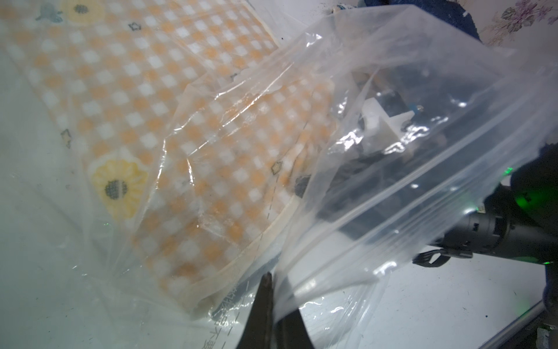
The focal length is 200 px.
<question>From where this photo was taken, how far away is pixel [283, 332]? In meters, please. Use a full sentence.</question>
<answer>The distance from the camera to pixel [283, 332] is 0.063 m.</answer>
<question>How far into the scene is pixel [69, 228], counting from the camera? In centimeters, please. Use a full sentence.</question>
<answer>From the lens, pixel [69, 228] is about 17.6 cm away.</answer>
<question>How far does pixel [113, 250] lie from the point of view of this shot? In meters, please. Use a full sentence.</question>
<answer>Pixel [113, 250] has a depth from the camera of 0.180 m.</answer>
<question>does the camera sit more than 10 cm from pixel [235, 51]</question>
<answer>Yes</answer>
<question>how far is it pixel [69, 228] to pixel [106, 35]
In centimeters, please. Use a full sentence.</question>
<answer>A straight line from pixel [69, 228] to pixel [106, 35] would be 19.9 cm long.</answer>
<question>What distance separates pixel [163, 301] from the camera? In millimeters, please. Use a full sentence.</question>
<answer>The camera is separated from pixel [163, 301] by 181 mm.</answer>
